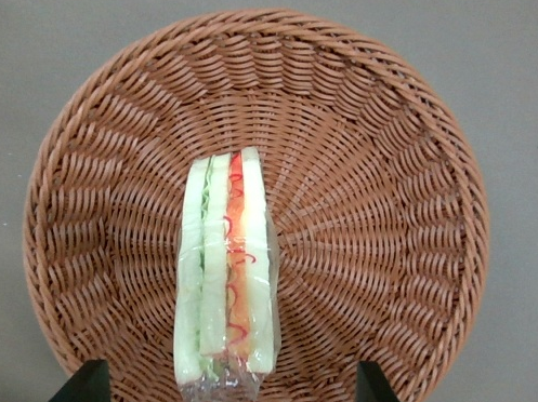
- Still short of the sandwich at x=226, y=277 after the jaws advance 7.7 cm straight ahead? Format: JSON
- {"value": false}
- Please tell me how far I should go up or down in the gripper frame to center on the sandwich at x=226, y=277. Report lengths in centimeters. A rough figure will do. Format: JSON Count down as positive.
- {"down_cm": -2}
